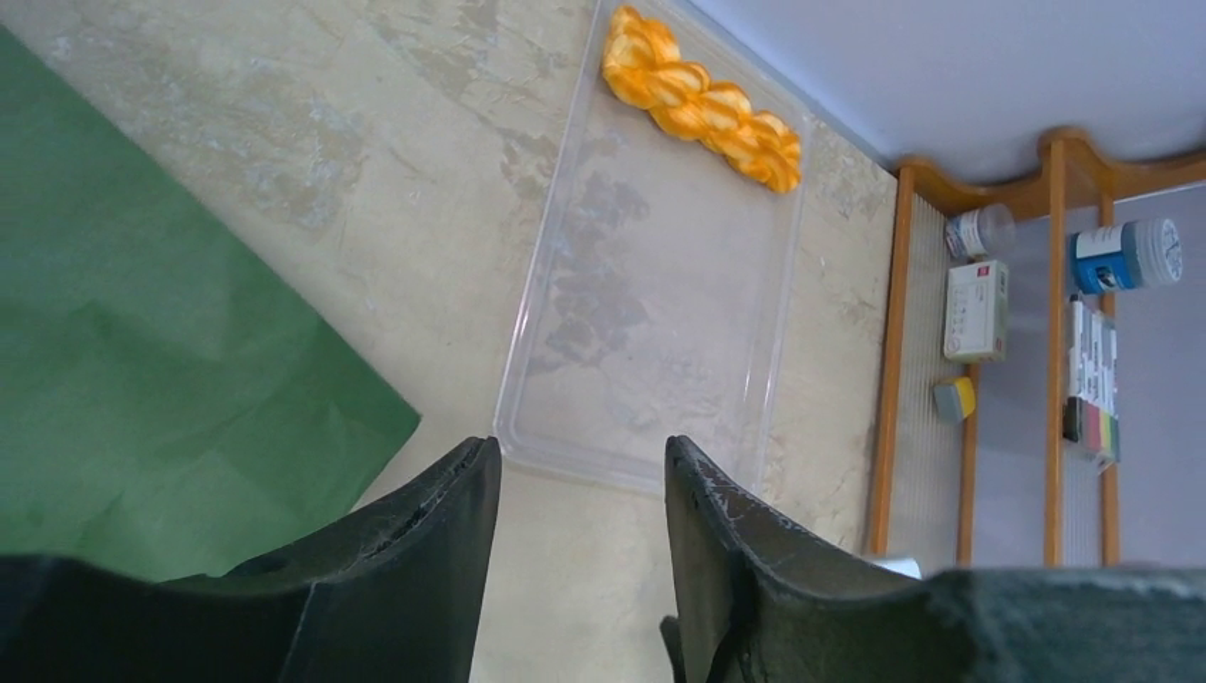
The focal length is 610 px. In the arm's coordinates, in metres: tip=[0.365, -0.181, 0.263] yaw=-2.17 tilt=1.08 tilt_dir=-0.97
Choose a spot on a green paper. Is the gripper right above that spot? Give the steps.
Green paper: pixel (202, 426)
Spot straight below the gripper: (413, 436)
Gap right in the picture ≈ -0.076 m
Gap up in the picture ≈ 0.004 m
Picture right, in the arm's axes = (cos(yaw), sin(yaw)) = (cos(-2.17), sin(-2.17)) = (-0.564, -0.826)
Picture up, in the arm's axes = (-sin(yaw), cos(yaw)) = (0.826, -0.564)
Move = gap right × picture right + gap up × picture up = -0.076 × (-0.564, -0.826) + 0.004 × (0.826, -0.564) = (0.046, 0.061) m
Target = tip + move = (0.365, -0.181) + (0.046, 0.061) = (0.411, -0.120) m
Distance to move = √(0.046² + 0.061²) = 0.076 m
Lined up (within 0.02 m)? 0.076 ≥ 0.02, so no
